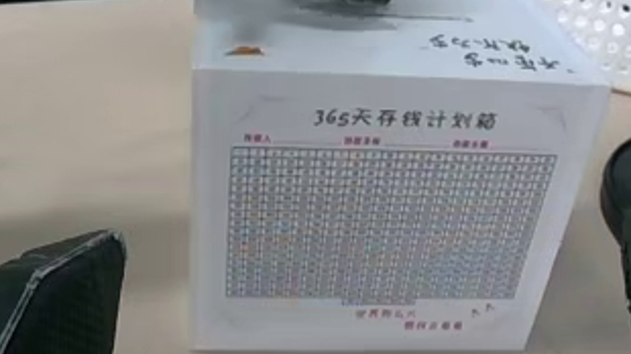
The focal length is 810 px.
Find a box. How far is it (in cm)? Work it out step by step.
Position in the image: (391, 153)
Edge pixels: (195, 157), (586, 161)
Apparent span = √((586 − 195)² + (161 − 157)²) = 391 px
Real span ≈ 16.5 cm
Distance = focal length × real span / apparent span = 810 × 16.5 / 391 = 34.2 cm
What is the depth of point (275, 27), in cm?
34.8
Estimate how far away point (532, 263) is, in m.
0.365
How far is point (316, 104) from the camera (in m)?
0.325
